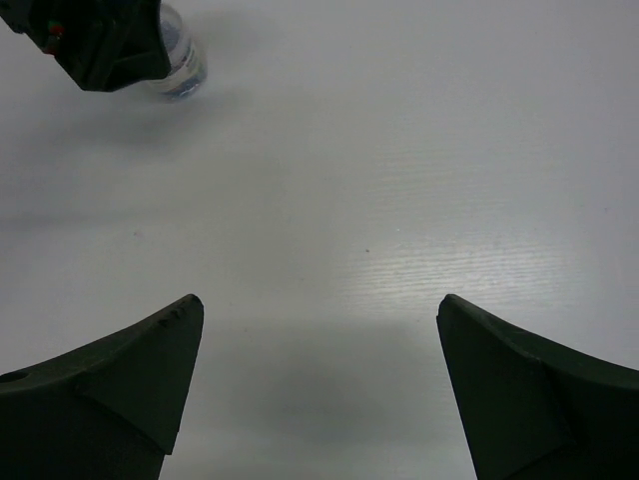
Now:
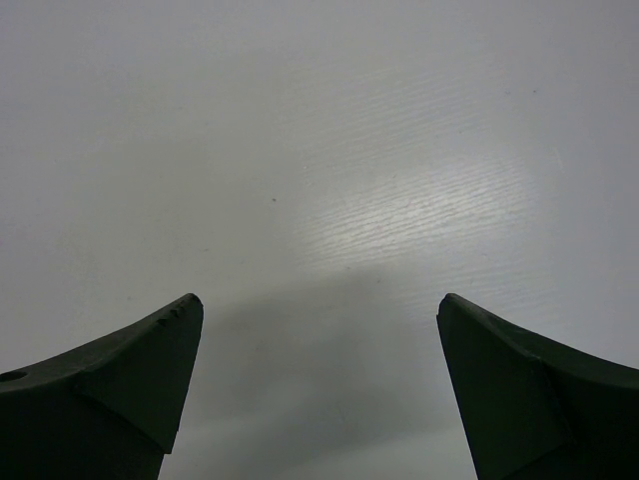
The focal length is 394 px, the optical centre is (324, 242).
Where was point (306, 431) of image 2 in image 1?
[353, 451]
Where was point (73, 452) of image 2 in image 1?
on the gripper
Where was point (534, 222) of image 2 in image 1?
[587, 318]
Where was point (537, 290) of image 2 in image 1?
hidden
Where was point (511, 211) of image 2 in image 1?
[568, 304]
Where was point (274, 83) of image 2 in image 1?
[386, 157]
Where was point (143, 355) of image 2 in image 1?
on the gripper
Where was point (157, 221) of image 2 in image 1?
[267, 246]
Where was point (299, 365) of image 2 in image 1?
[359, 393]
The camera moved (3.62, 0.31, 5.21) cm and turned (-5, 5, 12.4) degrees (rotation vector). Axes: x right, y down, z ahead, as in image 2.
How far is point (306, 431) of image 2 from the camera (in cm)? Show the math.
In image 1: (353, 451)
Lens distortion: small
Corrected for the turn = (353, 451) rotated by (5, -5, -12.4) degrees = (357, 401)
Disparity in x = 357 − 306 = 51 px
Pixels from centre = 357 − 324 = 33 px
Depth = (focal length × move right − pixels from centre × move ahead) ÷ disparity = (394 × 3.62 − 33 × 5.21) ÷ 51 = (1426.28 − 171.93) ÷ 51 = 1254.35 ÷ 51 = 24.6 cm
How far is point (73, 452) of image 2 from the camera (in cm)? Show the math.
In image 1: it moves with the camera, so can't triangulate
Estimated depth ≈ 7.2 cm
